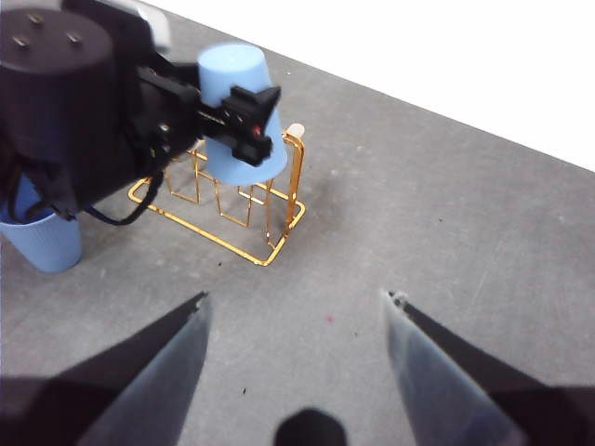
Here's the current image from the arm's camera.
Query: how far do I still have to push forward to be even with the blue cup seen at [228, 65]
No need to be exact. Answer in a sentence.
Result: That'd be 8 inches.
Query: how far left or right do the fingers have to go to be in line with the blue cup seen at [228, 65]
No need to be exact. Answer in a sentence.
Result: I'd say 2 inches left.
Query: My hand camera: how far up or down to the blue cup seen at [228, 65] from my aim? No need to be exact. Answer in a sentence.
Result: You need 3 inches up.
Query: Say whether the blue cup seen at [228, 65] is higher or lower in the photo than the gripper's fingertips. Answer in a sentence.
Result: The blue cup seen at [228, 65] is higher in the photo.
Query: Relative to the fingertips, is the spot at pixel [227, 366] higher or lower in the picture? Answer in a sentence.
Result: The spot at pixel [227, 366] is lower in the picture.
